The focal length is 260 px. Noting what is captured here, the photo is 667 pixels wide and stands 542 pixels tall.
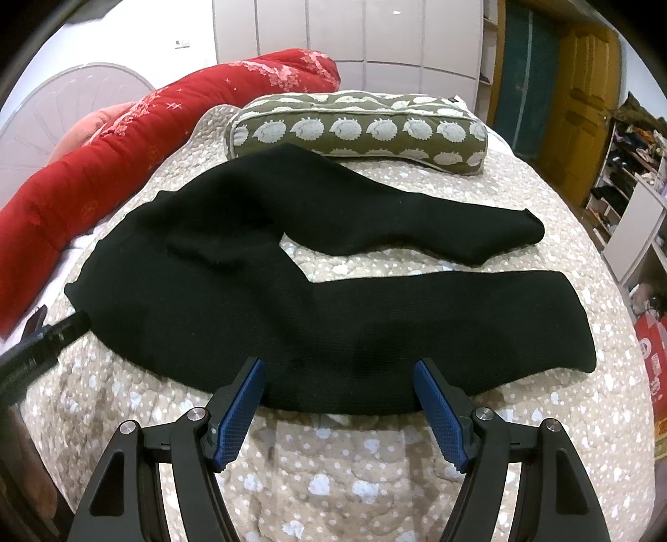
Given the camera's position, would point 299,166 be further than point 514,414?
Yes

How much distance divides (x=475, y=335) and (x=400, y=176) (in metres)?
0.25

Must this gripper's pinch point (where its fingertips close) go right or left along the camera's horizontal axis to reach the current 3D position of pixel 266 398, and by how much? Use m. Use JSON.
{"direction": "left", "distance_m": 0.040}

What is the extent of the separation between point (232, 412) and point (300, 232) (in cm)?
17.8

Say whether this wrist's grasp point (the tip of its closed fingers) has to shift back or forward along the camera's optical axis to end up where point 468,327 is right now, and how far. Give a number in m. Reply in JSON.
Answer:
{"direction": "forward", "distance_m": 0.023}

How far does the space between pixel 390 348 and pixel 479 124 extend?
1.181 feet

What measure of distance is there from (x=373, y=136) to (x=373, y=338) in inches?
11.03

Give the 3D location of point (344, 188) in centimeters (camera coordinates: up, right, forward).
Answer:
(11.0, 0.9, 24.6)

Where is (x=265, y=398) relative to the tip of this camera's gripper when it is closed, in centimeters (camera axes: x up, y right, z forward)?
(-2.2, -4.1, 0.5)

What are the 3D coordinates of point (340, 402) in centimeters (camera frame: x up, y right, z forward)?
(-5.7, 0.3, 13.0)

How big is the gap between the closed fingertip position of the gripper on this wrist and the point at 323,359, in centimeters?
1.8

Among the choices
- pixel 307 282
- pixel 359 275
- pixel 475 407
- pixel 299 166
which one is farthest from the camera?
pixel 299 166

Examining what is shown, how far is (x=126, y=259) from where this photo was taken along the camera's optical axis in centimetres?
21.1

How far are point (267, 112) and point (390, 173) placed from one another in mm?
190

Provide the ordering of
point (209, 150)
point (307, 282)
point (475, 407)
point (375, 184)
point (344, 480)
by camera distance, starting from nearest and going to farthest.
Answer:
point (475, 407) → point (344, 480) → point (307, 282) → point (375, 184) → point (209, 150)

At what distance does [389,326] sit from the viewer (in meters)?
0.15

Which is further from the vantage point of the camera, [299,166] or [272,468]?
[299,166]

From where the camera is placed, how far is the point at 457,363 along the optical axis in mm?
136

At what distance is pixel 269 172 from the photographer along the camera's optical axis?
0.21 meters

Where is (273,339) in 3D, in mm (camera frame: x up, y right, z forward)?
(-27, -38, 155)

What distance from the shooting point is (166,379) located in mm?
150

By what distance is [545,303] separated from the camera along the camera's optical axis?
0.15m

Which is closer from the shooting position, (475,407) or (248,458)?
(475,407)

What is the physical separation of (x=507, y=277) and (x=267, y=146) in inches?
12.52

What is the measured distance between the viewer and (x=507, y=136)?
1974mm

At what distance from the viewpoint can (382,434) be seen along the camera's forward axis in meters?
0.13

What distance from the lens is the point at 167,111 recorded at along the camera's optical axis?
0.34m
